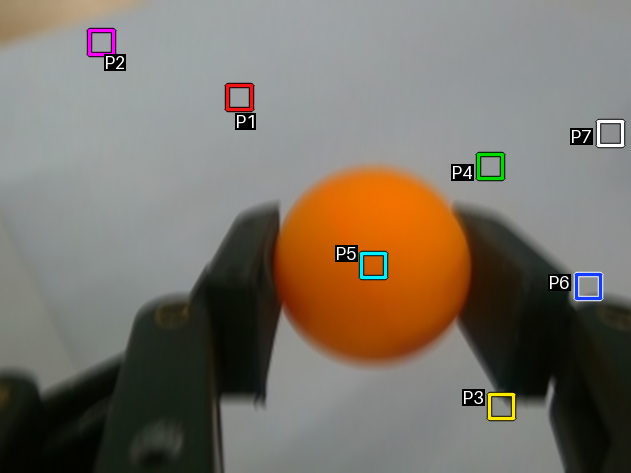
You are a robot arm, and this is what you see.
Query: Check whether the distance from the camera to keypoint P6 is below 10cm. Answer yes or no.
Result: no
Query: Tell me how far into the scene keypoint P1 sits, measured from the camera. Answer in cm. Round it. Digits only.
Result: 29
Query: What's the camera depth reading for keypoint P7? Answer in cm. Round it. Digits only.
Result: 30
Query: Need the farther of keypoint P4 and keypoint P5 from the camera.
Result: keypoint P4
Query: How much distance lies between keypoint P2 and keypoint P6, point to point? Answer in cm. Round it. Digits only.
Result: 35
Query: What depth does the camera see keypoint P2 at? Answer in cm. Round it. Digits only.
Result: 31
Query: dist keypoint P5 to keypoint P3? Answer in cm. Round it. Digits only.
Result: 15
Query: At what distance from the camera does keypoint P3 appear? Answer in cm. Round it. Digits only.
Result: 19
